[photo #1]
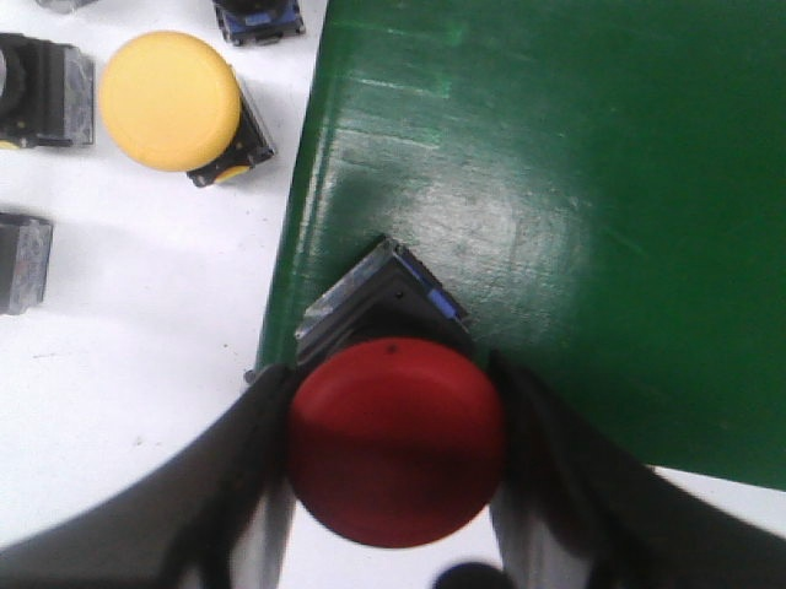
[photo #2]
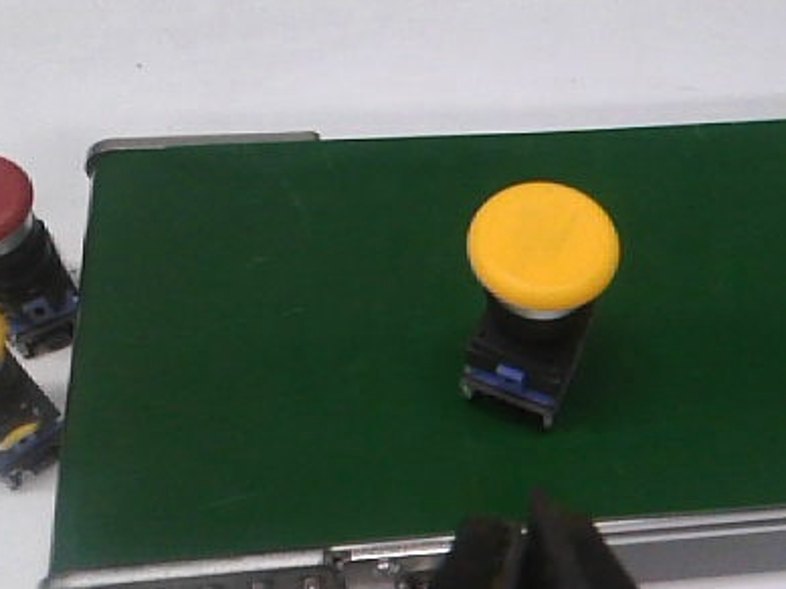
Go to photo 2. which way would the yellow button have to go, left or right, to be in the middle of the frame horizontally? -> left
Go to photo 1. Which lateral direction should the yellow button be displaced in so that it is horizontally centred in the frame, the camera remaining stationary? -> right
